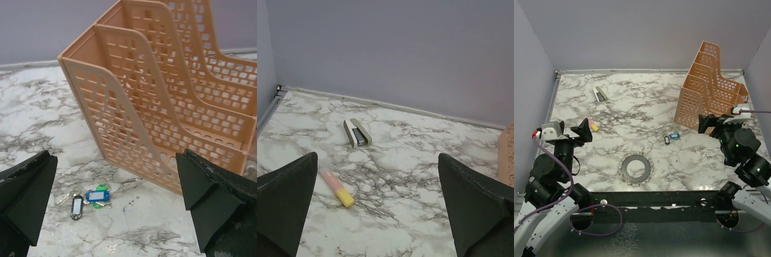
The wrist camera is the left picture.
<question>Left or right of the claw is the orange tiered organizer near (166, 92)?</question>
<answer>right</answer>
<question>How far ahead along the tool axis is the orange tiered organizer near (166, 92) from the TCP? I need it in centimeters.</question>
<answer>17.6 cm</answer>
